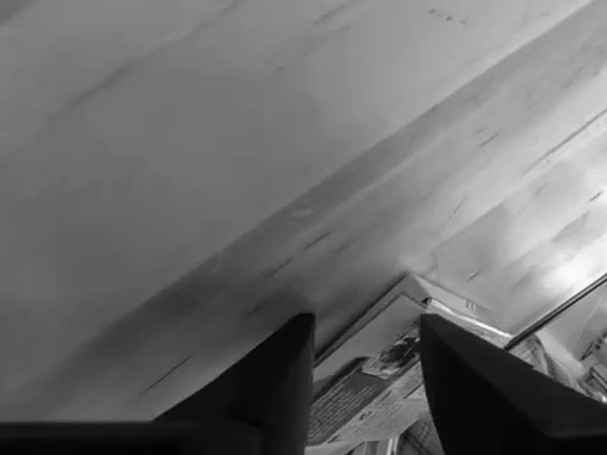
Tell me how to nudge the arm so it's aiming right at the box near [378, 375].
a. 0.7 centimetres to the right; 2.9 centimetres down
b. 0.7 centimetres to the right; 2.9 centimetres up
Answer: a. 0.7 centimetres to the right; 2.9 centimetres down
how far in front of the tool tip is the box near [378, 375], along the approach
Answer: 2.2 centimetres
